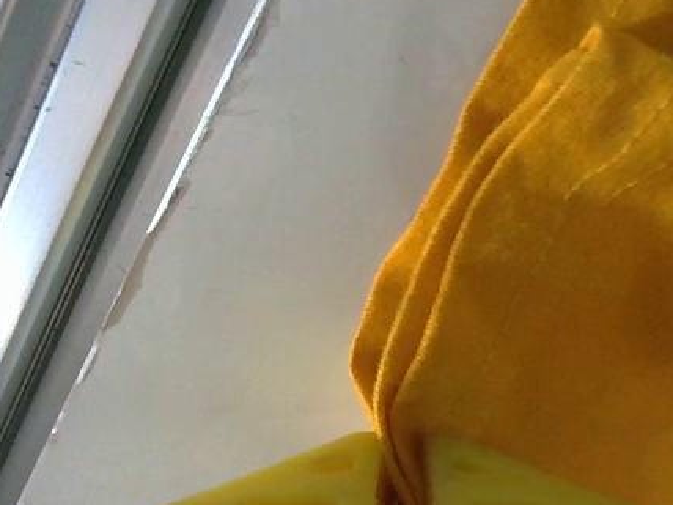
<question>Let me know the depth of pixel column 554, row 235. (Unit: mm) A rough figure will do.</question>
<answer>88 mm.</answer>
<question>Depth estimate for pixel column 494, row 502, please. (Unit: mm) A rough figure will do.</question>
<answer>71 mm.</answer>
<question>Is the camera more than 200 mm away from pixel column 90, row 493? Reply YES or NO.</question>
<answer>NO.</answer>
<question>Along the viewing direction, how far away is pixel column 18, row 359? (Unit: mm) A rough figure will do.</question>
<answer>105 mm.</answer>
